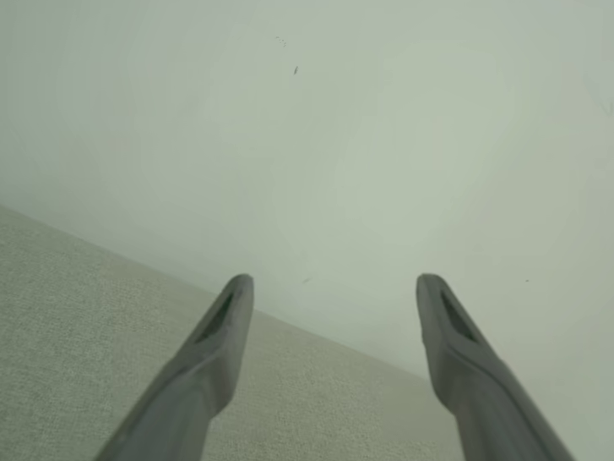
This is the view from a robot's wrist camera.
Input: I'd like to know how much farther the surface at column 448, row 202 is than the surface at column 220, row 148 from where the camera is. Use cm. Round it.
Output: 11 centimeters
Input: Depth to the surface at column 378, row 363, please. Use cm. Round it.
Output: 51 centimeters
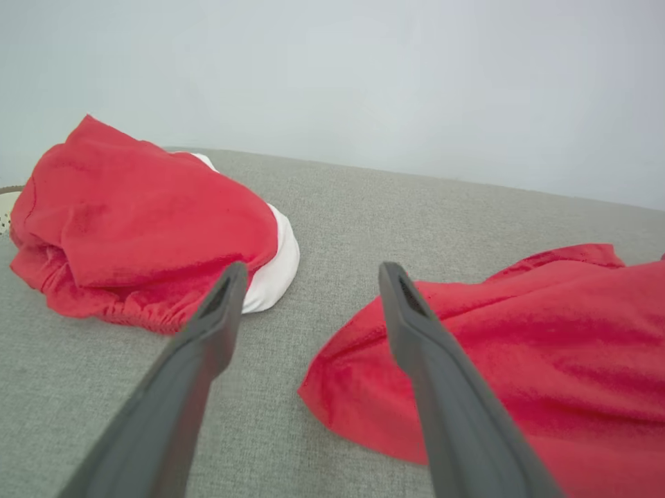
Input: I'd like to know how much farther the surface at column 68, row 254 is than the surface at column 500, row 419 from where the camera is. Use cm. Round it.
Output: 11 centimeters
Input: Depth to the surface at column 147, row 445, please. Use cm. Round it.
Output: 5 centimeters
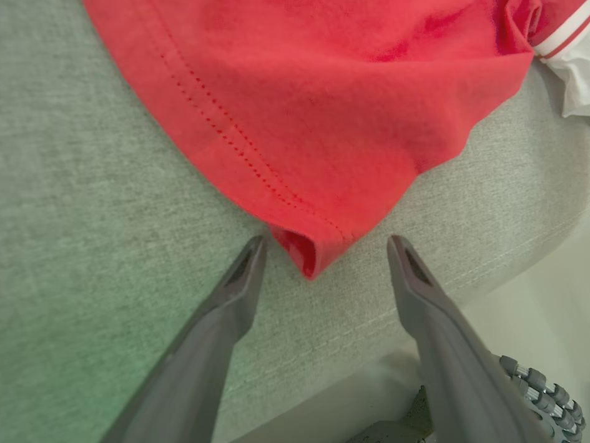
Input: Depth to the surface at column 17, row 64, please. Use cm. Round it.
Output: 9 centimeters
